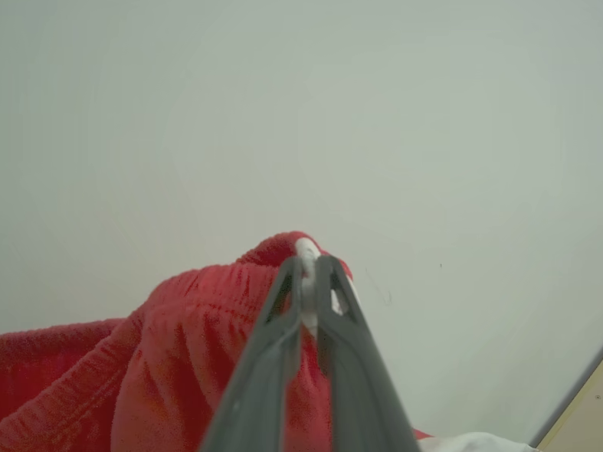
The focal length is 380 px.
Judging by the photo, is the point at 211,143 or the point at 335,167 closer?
the point at 211,143

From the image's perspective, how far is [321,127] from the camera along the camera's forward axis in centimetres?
41.0

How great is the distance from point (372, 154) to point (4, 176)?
1.171 feet

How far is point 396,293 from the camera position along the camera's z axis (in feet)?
1.370

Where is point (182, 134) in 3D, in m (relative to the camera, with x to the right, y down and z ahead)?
(-0.108, -0.084, 0.343)

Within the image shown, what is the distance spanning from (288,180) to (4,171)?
0.249m

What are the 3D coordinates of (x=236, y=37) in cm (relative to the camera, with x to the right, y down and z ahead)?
(-5.9, -17.1, 34.1)

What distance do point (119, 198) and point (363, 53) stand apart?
0.288 metres

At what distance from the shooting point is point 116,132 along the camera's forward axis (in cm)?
31.6

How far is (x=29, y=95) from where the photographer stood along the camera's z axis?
279 mm

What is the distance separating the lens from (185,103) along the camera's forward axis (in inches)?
13.27

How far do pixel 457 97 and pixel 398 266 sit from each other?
0.201 metres

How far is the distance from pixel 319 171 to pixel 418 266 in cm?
15.7

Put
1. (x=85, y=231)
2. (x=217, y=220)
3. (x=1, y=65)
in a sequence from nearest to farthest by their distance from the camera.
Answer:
1. (x=1, y=65)
2. (x=85, y=231)
3. (x=217, y=220)

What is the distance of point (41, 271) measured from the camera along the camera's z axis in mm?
315

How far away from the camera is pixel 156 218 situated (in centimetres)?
35.3

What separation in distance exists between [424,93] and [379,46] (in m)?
0.083

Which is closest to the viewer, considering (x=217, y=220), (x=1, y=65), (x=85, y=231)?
(x=1, y=65)

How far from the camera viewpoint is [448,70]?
439 mm

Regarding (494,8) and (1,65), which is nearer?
(1,65)

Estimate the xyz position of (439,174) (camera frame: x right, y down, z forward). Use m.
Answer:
(0.154, -0.058, 0.419)

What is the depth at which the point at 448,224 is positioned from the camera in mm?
436
